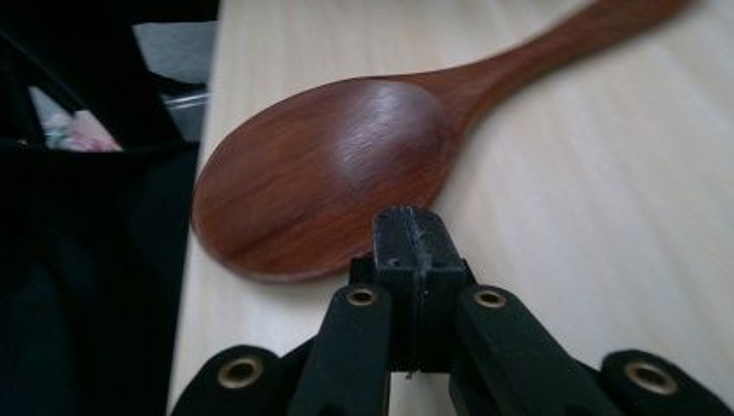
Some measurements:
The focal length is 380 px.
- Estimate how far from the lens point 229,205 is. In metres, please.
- Depth: 0.119 m.
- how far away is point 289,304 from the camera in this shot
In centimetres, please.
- 10.6 cm, roughly.
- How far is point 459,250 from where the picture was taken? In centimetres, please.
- Point 459,250 sits about 11.5 cm away.
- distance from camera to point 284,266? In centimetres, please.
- Around 10.3 cm.
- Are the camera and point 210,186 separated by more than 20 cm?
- no
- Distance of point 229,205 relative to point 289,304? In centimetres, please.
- 3.8 cm
